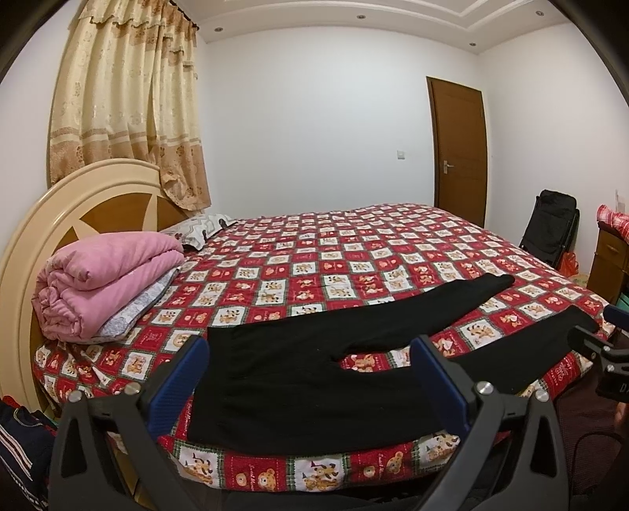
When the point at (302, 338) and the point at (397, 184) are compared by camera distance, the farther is the point at (397, 184).
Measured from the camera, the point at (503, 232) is 228.8 centimeters away.
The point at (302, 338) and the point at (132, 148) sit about 138.4 centimeters from each other.
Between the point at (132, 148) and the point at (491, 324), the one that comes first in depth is the point at (491, 324).
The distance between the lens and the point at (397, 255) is 83.5 centimeters.
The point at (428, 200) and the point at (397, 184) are 46.5 centimeters apart.
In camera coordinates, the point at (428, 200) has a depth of 254.1 centimeters.
